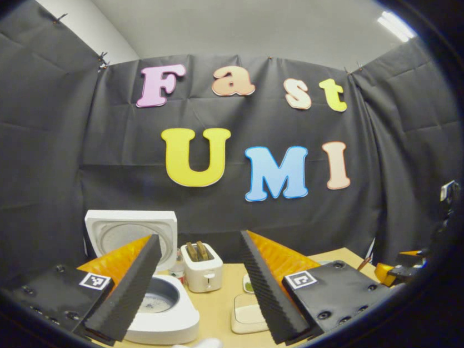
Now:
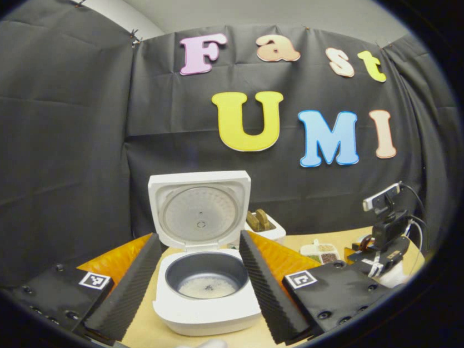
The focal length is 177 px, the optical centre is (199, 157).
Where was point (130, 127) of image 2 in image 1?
[85, 155]
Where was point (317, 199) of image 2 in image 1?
[263, 230]
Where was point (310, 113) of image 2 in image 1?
[258, 150]
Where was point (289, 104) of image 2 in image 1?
[237, 141]
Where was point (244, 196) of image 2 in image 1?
[172, 234]
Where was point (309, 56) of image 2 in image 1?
[265, 89]
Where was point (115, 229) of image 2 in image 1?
[70, 251]
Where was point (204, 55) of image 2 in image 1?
[161, 88]
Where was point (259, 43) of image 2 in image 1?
[216, 75]
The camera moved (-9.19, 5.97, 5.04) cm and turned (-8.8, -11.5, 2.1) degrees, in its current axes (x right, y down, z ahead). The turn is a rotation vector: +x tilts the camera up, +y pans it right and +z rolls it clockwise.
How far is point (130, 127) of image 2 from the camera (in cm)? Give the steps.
In image 1: (85, 155)
Lens distortion: too large to triangulate
Depth: about 103.1 cm
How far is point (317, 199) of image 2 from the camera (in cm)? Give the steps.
In image 1: (263, 230)
Lens distortion: too large to triangulate
Depth: about 78.5 cm
